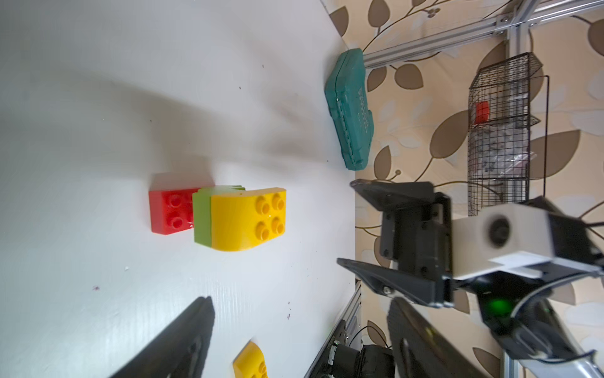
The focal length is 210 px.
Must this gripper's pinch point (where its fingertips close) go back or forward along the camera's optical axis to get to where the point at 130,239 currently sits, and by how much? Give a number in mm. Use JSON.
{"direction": "forward", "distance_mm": 62}

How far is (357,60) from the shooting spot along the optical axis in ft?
1.658

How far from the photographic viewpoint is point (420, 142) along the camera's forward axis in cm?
67.4

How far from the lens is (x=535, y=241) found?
145 mm

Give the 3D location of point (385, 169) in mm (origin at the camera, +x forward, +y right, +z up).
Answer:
(730, 293, 62)

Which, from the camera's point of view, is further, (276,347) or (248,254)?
(276,347)

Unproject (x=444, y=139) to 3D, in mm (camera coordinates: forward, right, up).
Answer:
(641, 439, 140)

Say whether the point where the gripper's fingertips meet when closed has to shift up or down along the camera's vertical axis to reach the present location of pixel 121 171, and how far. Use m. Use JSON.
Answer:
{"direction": "up", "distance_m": 0.062}

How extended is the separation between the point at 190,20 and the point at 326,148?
335mm

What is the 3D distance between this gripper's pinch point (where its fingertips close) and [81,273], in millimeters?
146

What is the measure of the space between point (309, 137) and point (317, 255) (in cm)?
22.8

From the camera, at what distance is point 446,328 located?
659 mm

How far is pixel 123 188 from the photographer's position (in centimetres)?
15.4

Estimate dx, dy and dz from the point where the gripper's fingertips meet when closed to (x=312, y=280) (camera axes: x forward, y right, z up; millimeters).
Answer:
(329, 23, -123)

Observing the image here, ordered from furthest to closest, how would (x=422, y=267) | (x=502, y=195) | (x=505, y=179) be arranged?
(x=502, y=195) → (x=505, y=179) → (x=422, y=267)

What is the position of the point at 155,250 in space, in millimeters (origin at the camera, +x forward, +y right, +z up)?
(173, -119, -47)

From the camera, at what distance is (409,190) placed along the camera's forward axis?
23.5 centimetres

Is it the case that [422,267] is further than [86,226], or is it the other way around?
[422,267]

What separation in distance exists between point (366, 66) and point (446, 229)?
2.213 ft

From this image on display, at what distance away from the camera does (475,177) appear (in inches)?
20.10

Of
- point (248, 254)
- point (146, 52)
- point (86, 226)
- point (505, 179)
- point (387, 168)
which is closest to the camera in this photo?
point (86, 226)

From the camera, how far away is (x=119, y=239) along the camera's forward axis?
0.152 metres

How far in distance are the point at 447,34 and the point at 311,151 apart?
55.5 centimetres

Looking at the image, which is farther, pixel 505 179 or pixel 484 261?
pixel 505 179

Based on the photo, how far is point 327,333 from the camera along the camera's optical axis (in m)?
0.492

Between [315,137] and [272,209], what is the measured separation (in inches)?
12.19

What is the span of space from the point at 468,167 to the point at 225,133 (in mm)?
636
